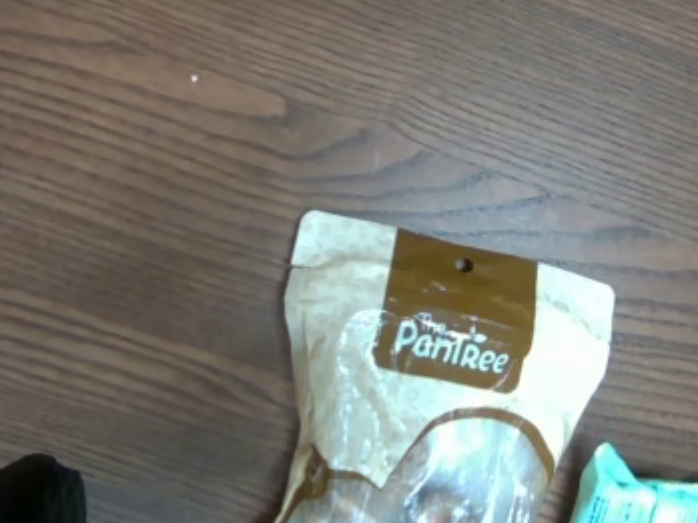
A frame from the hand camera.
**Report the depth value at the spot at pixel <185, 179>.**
30.5 cm

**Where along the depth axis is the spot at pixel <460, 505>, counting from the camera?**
27.9 cm

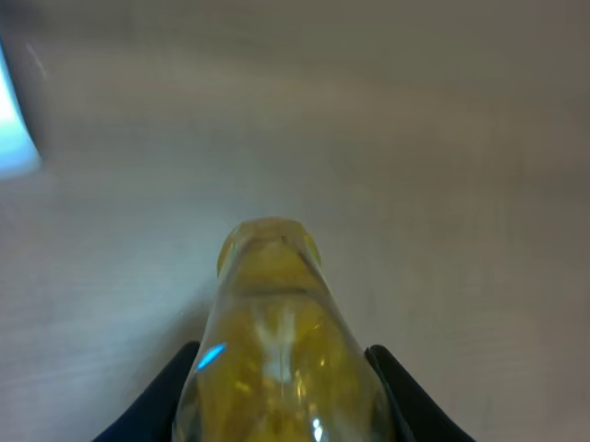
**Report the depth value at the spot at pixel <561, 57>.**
58.9 cm

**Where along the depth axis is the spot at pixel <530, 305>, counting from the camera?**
42.8 cm

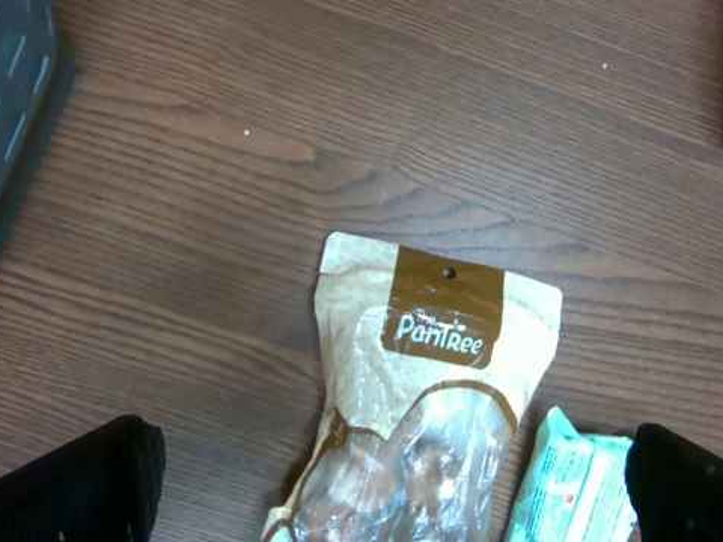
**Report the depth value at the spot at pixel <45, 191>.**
30.0 cm

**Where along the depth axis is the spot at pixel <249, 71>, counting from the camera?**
30.8 cm

